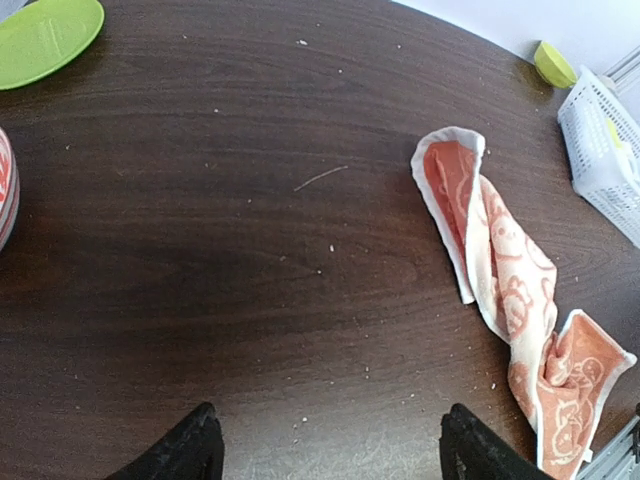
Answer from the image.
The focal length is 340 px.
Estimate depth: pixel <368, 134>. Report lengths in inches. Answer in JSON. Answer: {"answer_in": 12.0}
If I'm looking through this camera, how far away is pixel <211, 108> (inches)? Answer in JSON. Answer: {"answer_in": 10.2}
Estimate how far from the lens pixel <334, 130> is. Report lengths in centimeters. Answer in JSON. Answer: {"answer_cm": 29.4}
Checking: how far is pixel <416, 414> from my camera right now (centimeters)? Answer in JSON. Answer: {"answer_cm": 23.5}
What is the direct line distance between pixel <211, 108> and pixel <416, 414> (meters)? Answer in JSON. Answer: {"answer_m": 0.302}
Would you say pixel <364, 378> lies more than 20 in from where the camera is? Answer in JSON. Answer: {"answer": false}
